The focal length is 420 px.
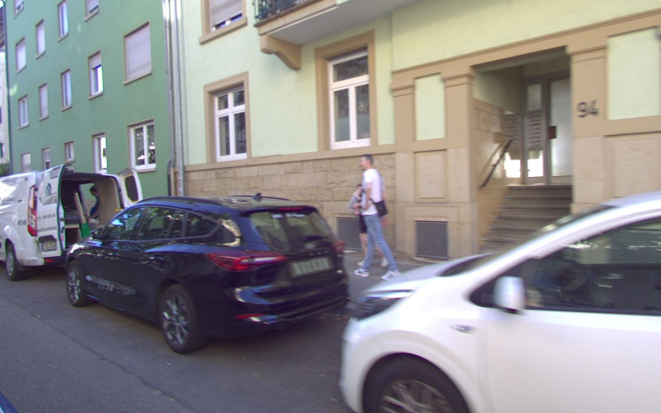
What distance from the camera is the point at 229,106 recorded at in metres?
10.6

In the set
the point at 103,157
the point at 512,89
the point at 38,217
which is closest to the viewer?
the point at 38,217

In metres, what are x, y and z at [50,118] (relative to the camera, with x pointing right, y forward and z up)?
(-13.01, 18.92, 3.96)

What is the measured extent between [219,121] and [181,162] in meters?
1.60

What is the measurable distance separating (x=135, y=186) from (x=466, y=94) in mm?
6276

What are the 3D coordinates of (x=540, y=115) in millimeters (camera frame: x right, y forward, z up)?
(4303, 8555, 1814)

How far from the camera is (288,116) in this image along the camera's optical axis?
8989 millimetres

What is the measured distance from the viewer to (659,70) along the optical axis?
16.1 ft

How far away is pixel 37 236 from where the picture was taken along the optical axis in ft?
23.7

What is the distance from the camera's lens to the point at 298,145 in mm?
8778

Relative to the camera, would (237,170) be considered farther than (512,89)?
Yes

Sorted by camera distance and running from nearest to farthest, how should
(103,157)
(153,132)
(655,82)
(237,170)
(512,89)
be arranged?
(655,82)
(512,89)
(237,170)
(153,132)
(103,157)

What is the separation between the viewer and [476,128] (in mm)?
6566

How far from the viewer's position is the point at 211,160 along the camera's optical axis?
11.0m

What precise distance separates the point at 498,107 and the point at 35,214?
8.32 m

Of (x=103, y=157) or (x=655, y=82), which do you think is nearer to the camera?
(x=655, y=82)

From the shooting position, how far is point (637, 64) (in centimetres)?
505

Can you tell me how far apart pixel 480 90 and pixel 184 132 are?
26.7 ft

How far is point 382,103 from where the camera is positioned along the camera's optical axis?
7.40m

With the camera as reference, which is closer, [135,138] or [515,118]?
[515,118]

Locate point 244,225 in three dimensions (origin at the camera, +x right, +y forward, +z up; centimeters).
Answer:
(-76, 366, -16)

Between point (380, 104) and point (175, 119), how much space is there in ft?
23.1

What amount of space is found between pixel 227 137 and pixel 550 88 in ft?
25.9
